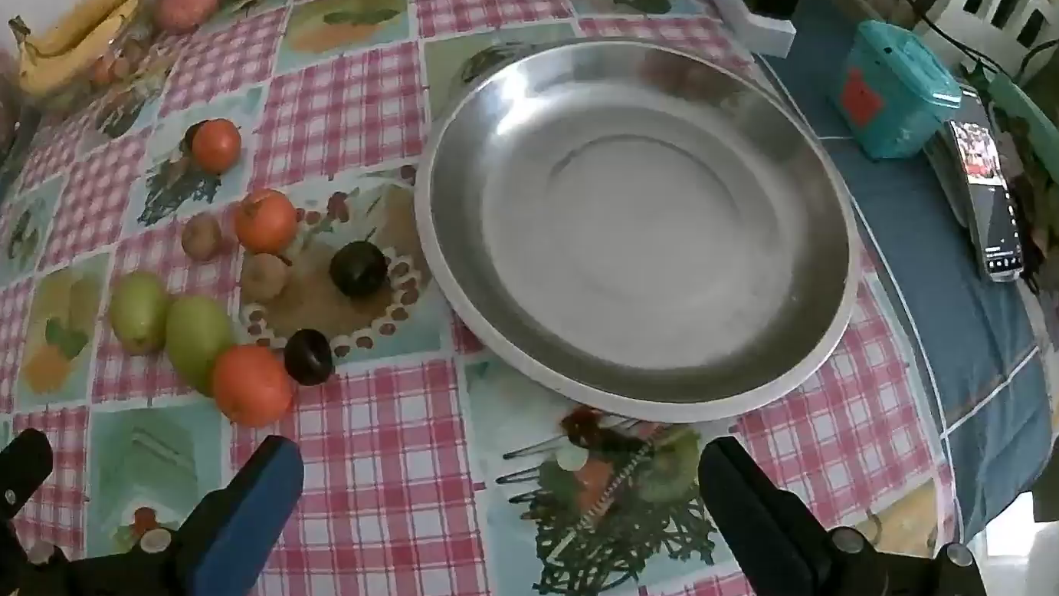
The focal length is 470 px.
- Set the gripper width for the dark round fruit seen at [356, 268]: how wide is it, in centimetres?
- approx. 2.8 cm
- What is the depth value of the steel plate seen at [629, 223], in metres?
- approx. 0.242 m
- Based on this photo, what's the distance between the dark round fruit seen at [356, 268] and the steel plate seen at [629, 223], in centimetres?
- approx. 14.2 cm
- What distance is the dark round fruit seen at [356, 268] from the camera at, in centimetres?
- approx. 21.7 cm
